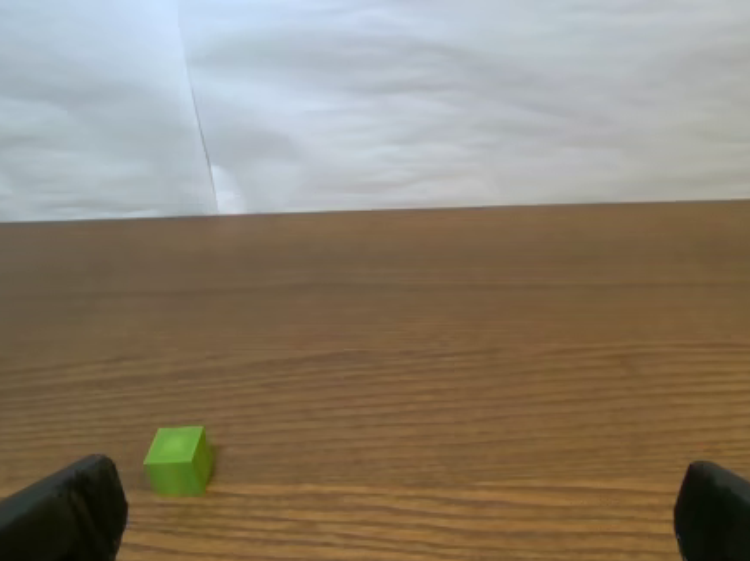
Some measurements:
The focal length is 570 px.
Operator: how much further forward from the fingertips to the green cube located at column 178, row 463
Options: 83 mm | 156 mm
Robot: 156 mm
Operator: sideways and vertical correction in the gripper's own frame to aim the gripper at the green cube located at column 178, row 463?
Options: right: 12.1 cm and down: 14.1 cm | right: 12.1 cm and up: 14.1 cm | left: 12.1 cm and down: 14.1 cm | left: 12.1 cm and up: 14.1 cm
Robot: left: 12.1 cm and down: 14.1 cm
